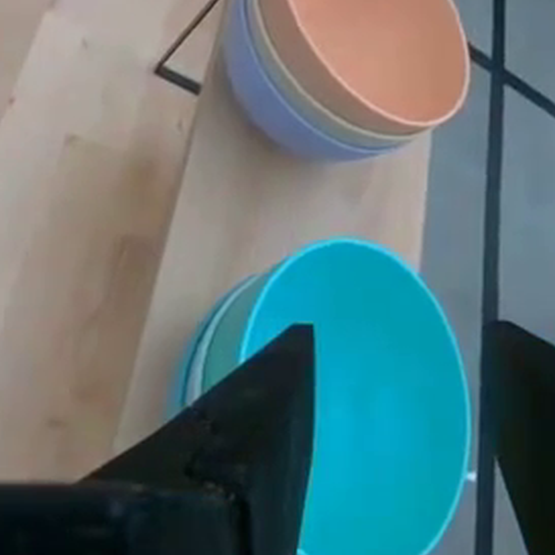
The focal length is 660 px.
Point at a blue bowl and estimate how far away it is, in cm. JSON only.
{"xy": [391, 452], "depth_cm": 37.0}
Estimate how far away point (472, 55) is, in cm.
237.0
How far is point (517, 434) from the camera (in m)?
0.089
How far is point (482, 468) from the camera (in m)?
1.830
